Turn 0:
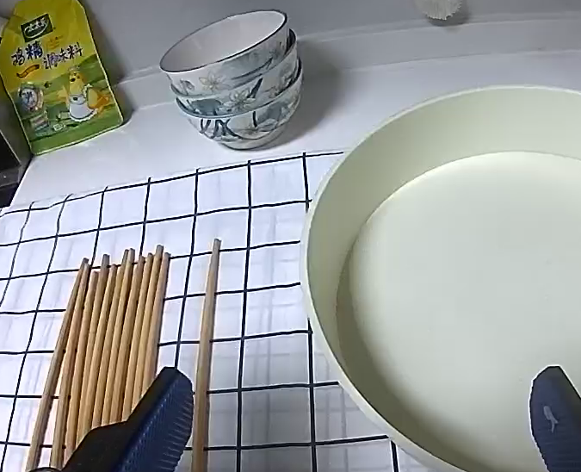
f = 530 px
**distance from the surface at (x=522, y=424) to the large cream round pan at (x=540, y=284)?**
Approximately 95 mm.

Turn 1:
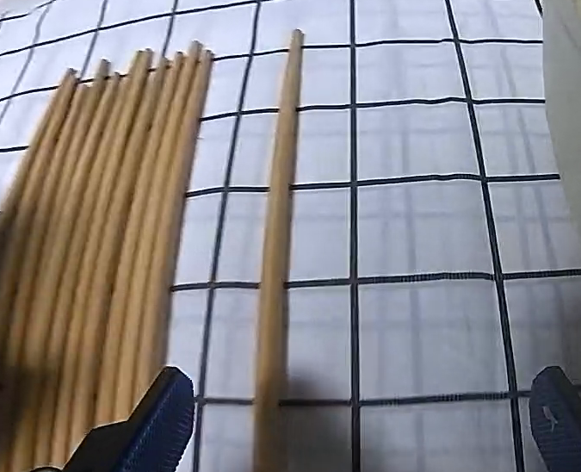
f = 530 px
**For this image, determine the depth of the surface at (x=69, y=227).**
Approximately 200 mm.

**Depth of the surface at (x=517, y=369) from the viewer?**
Approximately 143 mm.

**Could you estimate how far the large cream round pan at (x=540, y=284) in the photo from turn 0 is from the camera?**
Approximately 307 mm.

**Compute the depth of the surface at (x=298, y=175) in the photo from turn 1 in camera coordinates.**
Approximately 194 mm.

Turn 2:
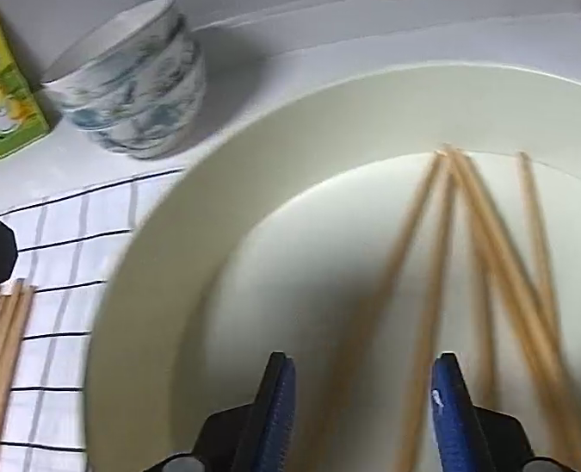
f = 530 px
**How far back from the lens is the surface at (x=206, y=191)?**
Approximately 273 mm.

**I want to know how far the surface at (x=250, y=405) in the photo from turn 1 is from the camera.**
Approximately 153 mm.

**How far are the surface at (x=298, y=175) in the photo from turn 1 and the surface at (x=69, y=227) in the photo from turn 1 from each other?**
Approximately 94 mm.

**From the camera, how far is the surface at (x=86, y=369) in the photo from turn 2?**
Approximately 205 mm.

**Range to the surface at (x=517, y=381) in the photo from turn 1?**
Approximately 141 mm.

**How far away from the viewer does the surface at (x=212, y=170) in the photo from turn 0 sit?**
Approximately 449 mm.

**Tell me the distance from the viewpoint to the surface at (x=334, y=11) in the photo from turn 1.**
Approximately 240 mm.

